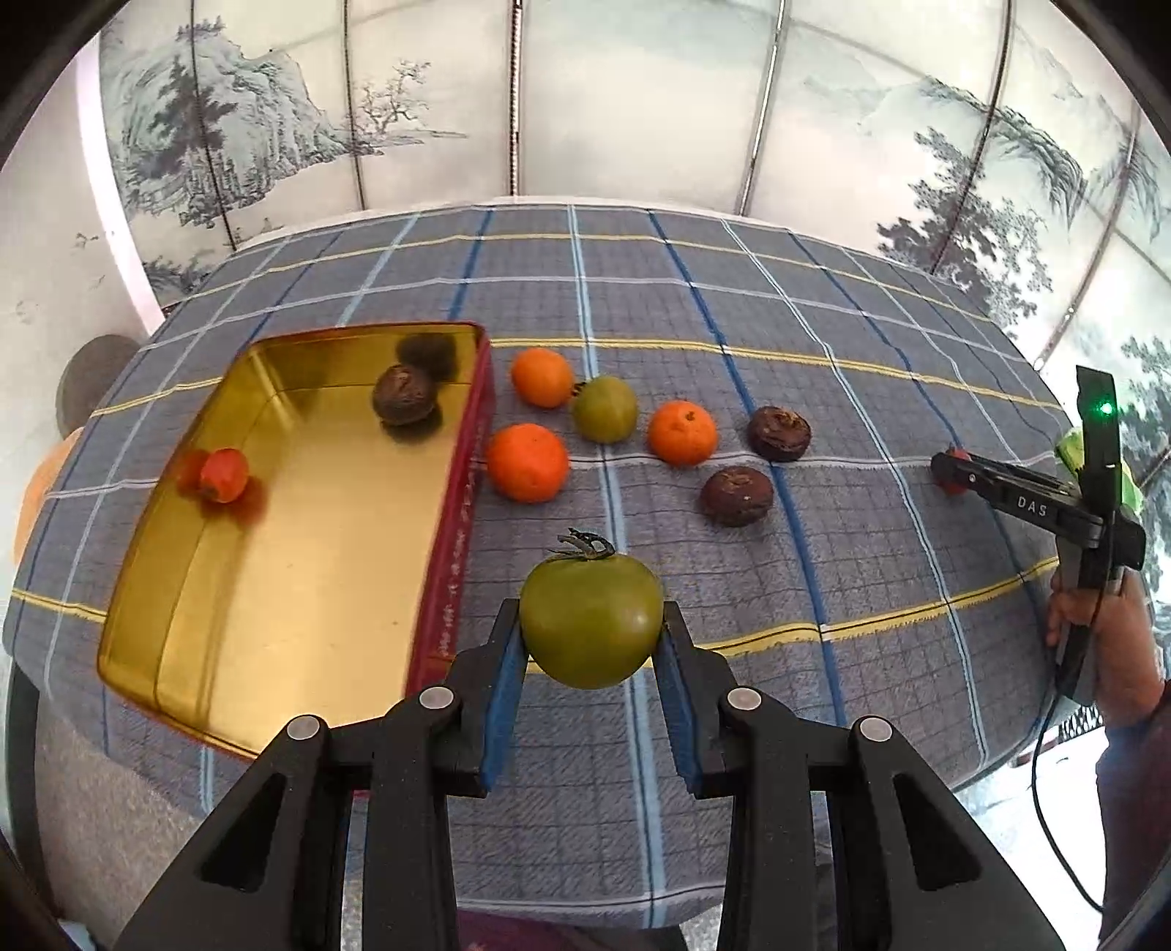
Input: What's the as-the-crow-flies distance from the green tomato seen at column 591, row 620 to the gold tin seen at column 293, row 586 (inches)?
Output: 6.8
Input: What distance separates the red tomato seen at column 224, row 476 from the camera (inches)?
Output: 7.6
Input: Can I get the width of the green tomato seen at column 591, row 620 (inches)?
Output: 1.4
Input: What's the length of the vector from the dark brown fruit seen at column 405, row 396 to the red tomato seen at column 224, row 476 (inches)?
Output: 4.7
